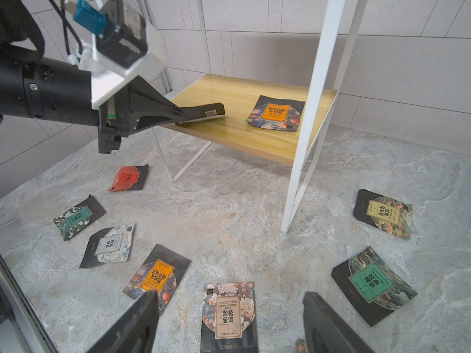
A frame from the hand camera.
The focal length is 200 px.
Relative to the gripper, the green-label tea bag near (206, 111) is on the left.
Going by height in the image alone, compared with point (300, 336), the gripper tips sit higher.
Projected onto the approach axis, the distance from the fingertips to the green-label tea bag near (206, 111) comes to 27.4 centimeters.
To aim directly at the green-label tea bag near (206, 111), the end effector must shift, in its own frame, up.
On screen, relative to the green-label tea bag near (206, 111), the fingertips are lower.
